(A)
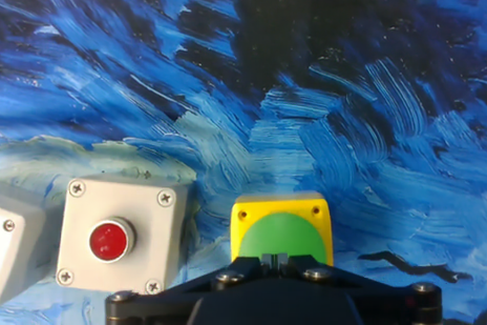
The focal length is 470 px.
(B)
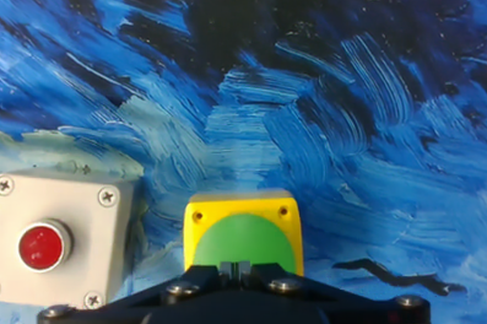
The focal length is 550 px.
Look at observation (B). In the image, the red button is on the left.
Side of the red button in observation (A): left.
